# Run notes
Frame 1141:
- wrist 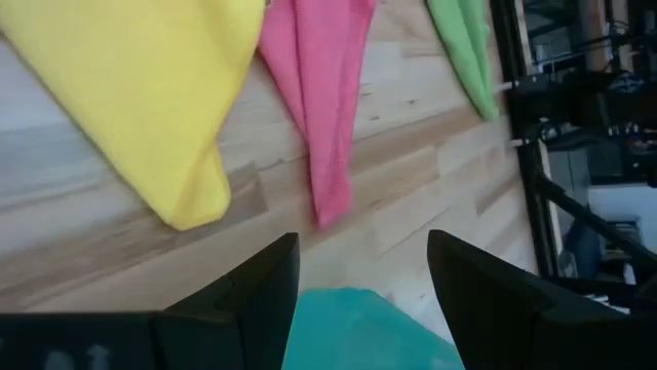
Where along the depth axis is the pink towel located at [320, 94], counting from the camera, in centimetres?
Depth: 28.7 cm.
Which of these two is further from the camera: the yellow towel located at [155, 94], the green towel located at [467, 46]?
The green towel, by depth.
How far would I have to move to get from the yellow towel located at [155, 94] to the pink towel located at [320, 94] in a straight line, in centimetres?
About 13.3 cm, straight-line.
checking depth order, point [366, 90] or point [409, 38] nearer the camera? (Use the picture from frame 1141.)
Closer: point [366, 90]
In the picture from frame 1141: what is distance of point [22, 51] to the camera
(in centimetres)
That's 16.4 cm.
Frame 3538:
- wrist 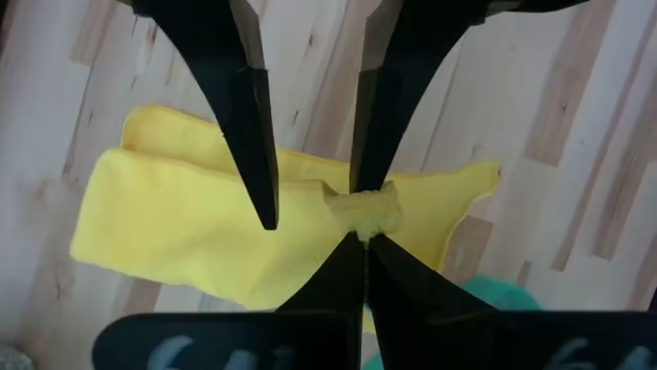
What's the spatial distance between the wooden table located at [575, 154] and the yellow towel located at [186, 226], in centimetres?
40.2 cm or so.
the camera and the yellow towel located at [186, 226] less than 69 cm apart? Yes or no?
Yes
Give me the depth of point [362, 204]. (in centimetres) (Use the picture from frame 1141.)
Close to 33.6 cm.
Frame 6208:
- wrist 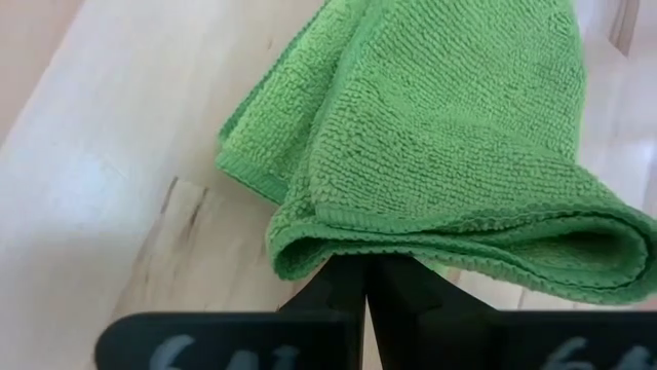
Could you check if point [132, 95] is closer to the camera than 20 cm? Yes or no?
Yes
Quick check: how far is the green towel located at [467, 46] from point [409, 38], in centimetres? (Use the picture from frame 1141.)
I'd say 13.1 cm.
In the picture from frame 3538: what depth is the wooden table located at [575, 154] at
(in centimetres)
Somewhere near 33.8 cm.
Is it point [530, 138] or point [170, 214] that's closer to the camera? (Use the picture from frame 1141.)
Point [170, 214] is nearer the lens.
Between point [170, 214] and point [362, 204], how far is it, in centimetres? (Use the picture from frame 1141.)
Approximately 18.7 cm.
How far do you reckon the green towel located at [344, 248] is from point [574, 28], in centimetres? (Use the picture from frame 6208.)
14.8 cm or so.
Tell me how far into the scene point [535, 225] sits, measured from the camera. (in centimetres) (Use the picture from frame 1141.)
It's roughly 66.0 cm from the lens.
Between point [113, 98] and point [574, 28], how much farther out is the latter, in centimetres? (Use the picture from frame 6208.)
That's about 4.4 cm.
